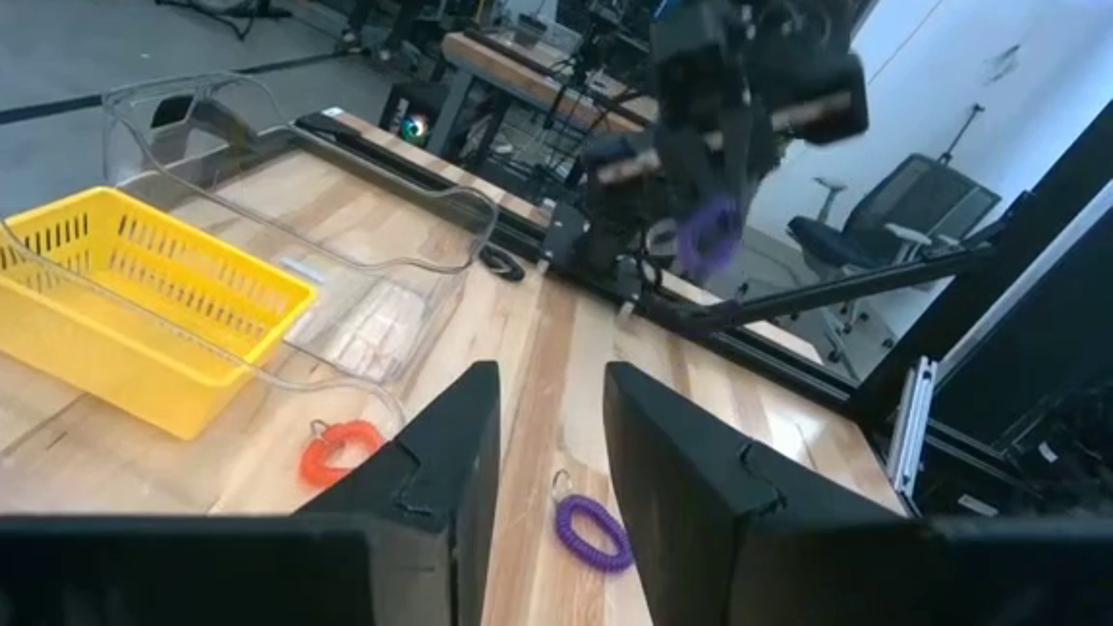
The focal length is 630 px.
Query: I'd like the real length of the purple keychain at (574,503), please.
Result: 65 mm
Query: Taking depth into account, what's the distance between the red-orange keychain at (346,433) and the purple keychain at (574,503)?
Result: 156 mm
Query: Tell me the distance from the viewpoint to the purple keychain at (574,503).
Result: 413 mm
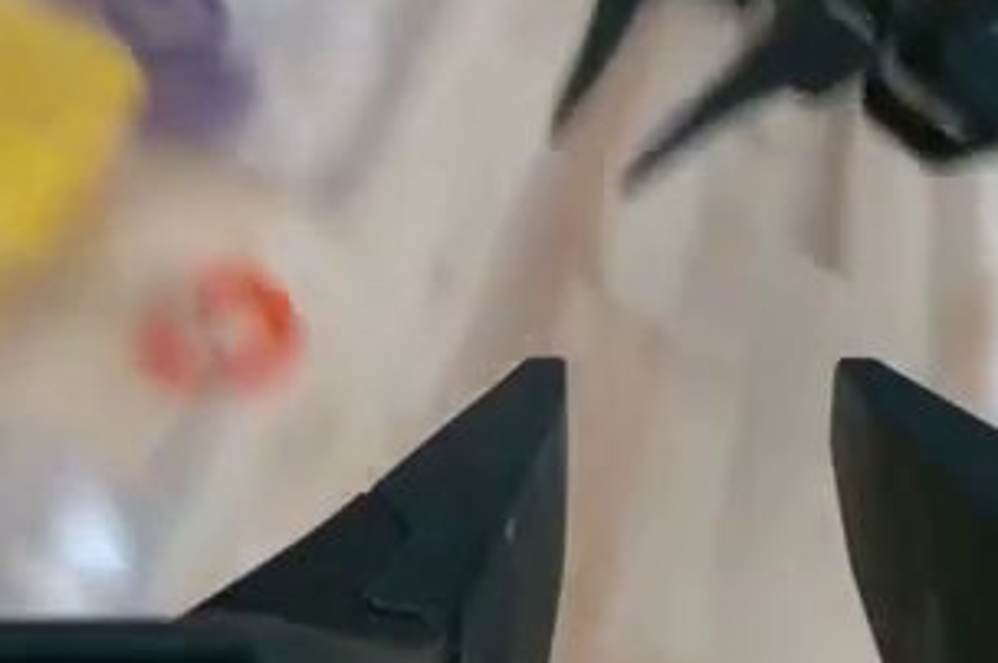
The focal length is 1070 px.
Query: Tell me the distance from the viewpoint to the red-orange keychain.
Result: 396 mm
